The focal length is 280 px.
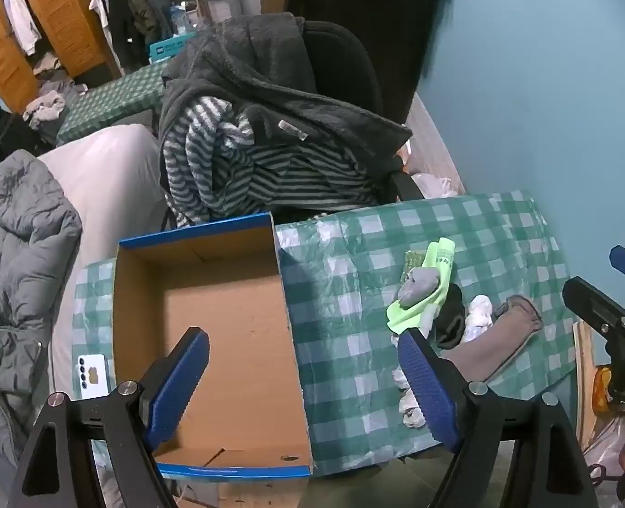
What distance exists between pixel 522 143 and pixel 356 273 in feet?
1.759

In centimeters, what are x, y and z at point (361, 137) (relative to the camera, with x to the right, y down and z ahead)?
(9.6, -22.2, 50.2)

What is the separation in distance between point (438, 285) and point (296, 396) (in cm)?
24.7

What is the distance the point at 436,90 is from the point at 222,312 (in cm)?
100.7

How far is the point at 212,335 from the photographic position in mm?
382

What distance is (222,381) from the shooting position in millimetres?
357

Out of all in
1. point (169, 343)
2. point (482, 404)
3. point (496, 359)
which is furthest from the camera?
point (169, 343)

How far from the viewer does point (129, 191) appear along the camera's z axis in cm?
86.2

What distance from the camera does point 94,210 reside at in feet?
2.466

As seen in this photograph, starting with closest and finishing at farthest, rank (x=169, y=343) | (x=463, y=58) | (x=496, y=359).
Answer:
1. (x=496, y=359)
2. (x=169, y=343)
3. (x=463, y=58)

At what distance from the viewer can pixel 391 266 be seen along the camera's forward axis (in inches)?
16.58

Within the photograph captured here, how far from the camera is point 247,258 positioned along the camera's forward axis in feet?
1.383

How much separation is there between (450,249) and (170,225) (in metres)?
0.552

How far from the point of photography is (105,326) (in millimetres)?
378

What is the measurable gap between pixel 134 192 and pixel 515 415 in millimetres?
1148

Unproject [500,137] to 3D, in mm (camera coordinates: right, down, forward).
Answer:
(502, -306, 577)

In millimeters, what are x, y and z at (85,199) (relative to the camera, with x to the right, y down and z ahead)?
(-834, -201, 769)

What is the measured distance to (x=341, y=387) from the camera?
0.356 metres

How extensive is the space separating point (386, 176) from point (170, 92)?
1.563ft

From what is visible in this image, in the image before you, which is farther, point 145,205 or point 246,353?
point 145,205

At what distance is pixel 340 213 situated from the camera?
0.459 m

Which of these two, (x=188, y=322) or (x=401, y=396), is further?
(x=188, y=322)

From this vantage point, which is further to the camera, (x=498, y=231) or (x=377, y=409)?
(x=498, y=231)
